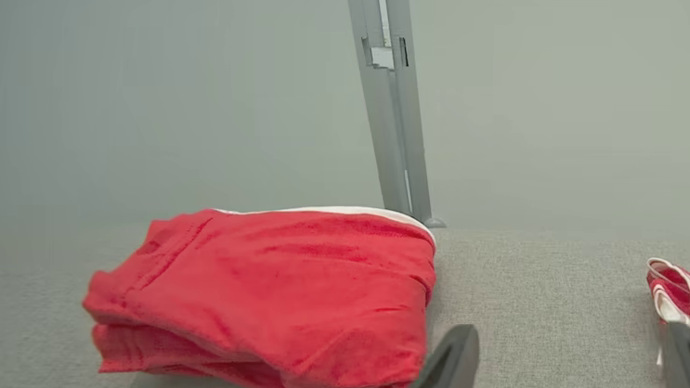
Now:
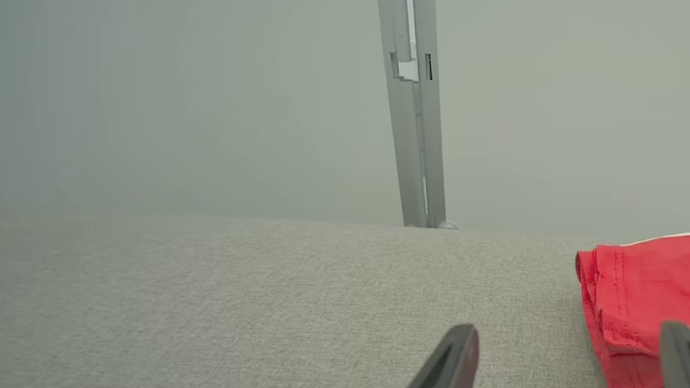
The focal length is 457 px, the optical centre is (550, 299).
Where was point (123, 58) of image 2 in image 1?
[78, 57]
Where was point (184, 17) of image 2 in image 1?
[139, 9]
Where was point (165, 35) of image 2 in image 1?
[121, 30]
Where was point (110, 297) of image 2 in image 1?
[49, 324]
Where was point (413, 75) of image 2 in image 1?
[388, 62]
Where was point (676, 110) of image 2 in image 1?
[670, 90]
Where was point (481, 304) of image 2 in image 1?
[463, 312]
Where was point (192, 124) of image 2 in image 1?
[156, 125]
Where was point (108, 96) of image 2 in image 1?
[66, 98]
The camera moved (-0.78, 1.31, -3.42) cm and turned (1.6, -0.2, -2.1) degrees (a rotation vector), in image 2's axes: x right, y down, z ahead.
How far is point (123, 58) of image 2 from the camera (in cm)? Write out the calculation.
Same point in image 1: (78, 57)
Lens distortion: too large to triangulate
Depth by eye ~ 59.5 cm
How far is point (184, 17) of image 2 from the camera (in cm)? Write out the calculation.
Same point in image 1: (139, 9)
Lens distortion: too large to triangulate
Depth by eye ~ 57.2 cm
